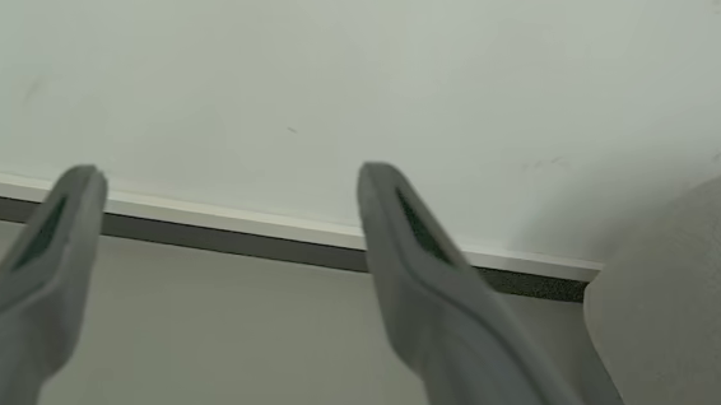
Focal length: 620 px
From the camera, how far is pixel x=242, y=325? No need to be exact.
71 centimeters

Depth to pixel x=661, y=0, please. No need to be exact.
65 centimeters

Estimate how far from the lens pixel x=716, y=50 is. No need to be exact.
70 centimeters

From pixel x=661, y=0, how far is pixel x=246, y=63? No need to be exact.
40 centimeters

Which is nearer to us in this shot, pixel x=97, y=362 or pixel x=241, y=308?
Pixel x=97, y=362

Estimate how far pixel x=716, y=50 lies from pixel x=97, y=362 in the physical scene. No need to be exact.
70 centimeters

